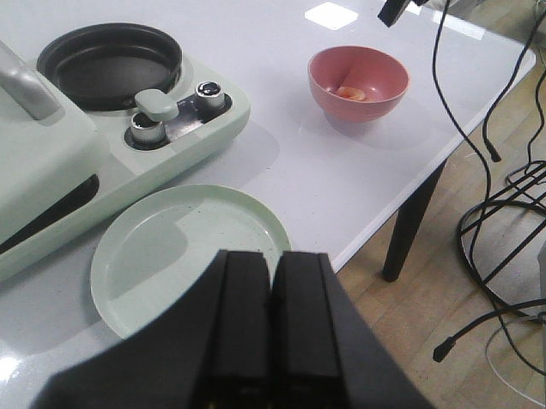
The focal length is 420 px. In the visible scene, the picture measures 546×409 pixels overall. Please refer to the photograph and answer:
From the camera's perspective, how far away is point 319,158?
0.526 m

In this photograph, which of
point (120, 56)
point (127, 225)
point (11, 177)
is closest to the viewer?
point (11, 177)

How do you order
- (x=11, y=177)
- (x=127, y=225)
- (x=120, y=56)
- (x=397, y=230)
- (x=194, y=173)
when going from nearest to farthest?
(x=11, y=177)
(x=127, y=225)
(x=194, y=173)
(x=120, y=56)
(x=397, y=230)

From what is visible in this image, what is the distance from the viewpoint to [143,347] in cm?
7.3

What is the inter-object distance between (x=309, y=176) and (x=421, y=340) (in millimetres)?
888

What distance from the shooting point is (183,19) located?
73.5 centimetres

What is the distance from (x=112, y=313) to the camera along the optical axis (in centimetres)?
37.0

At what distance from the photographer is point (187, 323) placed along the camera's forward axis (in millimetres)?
80

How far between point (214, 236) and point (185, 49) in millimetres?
378

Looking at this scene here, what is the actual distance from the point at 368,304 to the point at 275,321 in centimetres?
122.7

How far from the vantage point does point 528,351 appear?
1.194 meters

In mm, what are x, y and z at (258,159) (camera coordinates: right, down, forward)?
(-18, -55, 517)

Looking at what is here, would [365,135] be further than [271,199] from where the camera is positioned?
Yes

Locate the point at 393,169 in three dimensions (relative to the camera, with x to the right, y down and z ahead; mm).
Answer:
(149, -44, 519)

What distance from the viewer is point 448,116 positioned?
1.955 ft

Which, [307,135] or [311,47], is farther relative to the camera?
[311,47]

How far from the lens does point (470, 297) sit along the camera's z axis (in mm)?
1296

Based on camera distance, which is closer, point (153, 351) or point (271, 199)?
point (153, 351)

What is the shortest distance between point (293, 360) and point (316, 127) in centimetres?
51.0

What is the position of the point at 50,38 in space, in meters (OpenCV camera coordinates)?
(-0.355, -0.266, 0.667)

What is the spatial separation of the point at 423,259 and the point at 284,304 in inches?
54.23

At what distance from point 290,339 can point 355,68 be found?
1.898 ft

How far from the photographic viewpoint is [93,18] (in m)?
0.716
